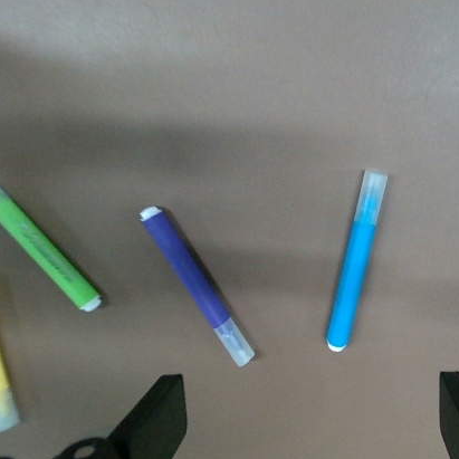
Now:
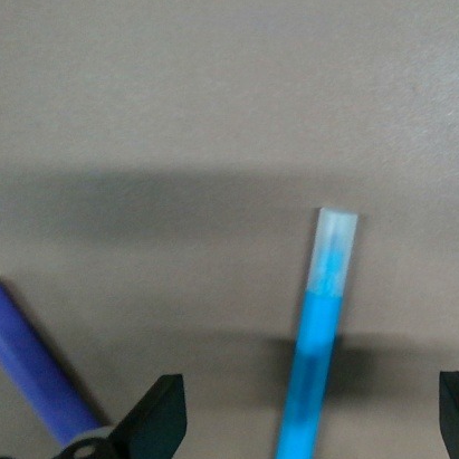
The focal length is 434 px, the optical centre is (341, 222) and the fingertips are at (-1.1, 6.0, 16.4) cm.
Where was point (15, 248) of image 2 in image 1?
[171, 188]
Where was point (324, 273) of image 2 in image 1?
[365, 210]
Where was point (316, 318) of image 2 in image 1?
[359, 239]
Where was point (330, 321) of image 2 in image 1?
[367, 241]
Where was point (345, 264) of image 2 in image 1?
[379, 205]
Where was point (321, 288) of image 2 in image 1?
[363, 220]
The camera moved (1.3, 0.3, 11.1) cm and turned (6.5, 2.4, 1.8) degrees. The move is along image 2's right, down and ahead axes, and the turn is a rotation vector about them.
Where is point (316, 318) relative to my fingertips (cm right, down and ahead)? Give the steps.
In image 1: (359, 239)
Lens distortion: small, but the shift is too small to rely on once the turn is undone
Depth: about 17.6 cm
Right of the camera = (x - centre x) * depth / focal length = (316 - 341) * 17.6 / 434 = -1.0 cm
Down from the camera = (y - centre y) * depth / focal length = (318 - 222) * 17.6 / 434 = 3.9 cm
From the fingertips = (right, down, depth) - fingertips = (-1.0, 3.9, 17.6) - (-1.1, 6.0, 16.4) = (0.1, -2.1, 1.2) cm
Between the fingers? no
